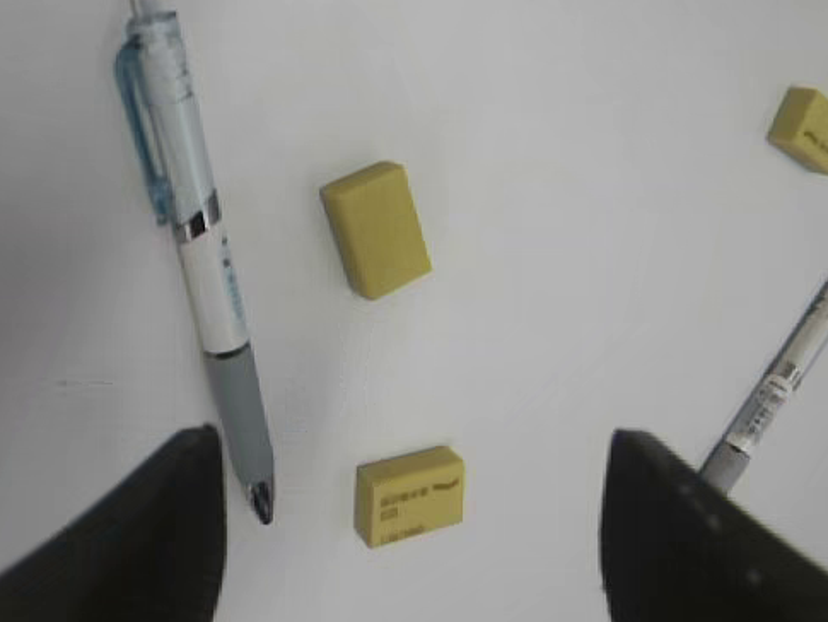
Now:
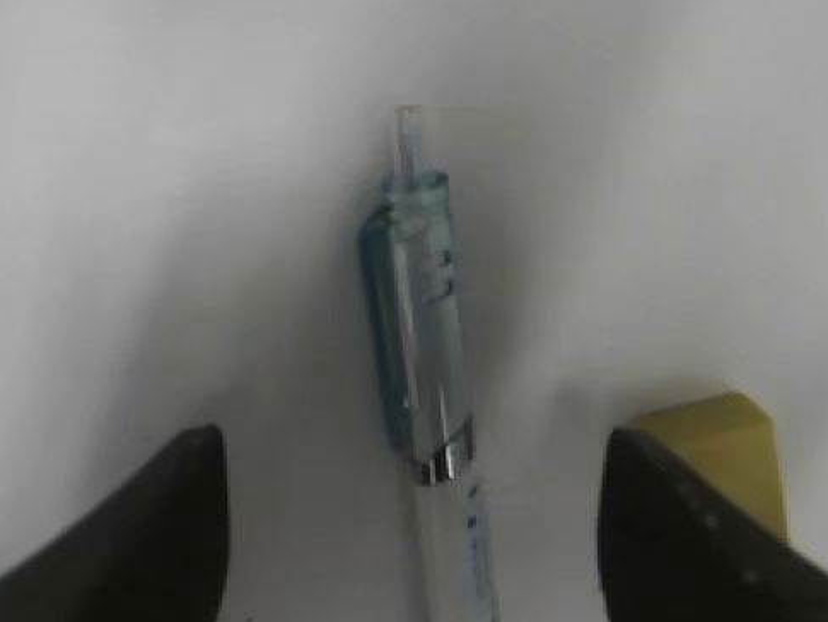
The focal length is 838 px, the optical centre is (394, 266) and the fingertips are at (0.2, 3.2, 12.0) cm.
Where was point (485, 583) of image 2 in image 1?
[240, 307]
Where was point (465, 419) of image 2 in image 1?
[211, 192]
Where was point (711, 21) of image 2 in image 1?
out of view
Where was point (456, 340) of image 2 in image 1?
[199, 133]
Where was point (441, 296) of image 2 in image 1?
[182, 98]
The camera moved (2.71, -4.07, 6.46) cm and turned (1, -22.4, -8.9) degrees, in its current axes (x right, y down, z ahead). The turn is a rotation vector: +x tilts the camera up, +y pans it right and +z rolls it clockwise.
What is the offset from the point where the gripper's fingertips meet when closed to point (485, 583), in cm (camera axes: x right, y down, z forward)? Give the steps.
Same point in image 1: (240, 307)
Lens distortion: small
Corrected for the turn = (240, 307) rotated by (-1, 22.4, 8.9) degrees = (565, 323)
Shift in y = 323 - 583 = -260 px
Pixels from centre = 323 - 266 = 57 px
Depth = (focal length × move down - pixels from centre × move ahead) / shift = (838 × (-4.07) - 57 × 6.46) / (-260) = (-3410.66 - 368.22) / (-260) = -3778.88 / (-260) = 14.5 cm
Right of the camera = (x - centre x) × depth / focal length = (485 - 394) × 14.5 / 838 = 1.6 cm
Down from the camera = (y - centre y) × depth / focal length = (583 - 266) × 14.5 / 838 = 5.5 cm
From the fingertips = (right, down, depth) - fingertips = (1.6, 5.5, 14.5) - (0.2, 3.2, 12.0) = (1.4, 2.3, 2.5) cm
Between the fingers? no
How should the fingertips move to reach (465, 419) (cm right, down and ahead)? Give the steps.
Same point in image 1: (211, 192)
Lens distortion: small
Corrected for the turn = (211, 192) rotated by (-1, 22.4, 8.9) degrees = (554, 206)
Shift in y = 206 - 419 = -213 px
Pixels from centre = 206 - 266 = -60 px
Depth = (focal length × move down - pixels from centre × move ahead) / shift = (838 × (-4.07) - (-60) × 6.46) / (-213) = (-3410.66 - (-387.6)) / (-213) = -3023.06 / (-213) = 14.2 cm
Right of the camera = (x - centre x) × depth / focal length = (465 - 394) × 14.2 / 838 = 1.2 cm
Down from the camera = (y - centre y) × depth / focal length = (419 - 266) × 14.2 / 838 = 2.6 cm
From the fingertips = (right, down, depth) - fingertips = (1.2, 2.6, 14.2) - (0.2, 3.2, 12.0) = (1.0, -0.6, 2.2) cm
Between the fingers? no
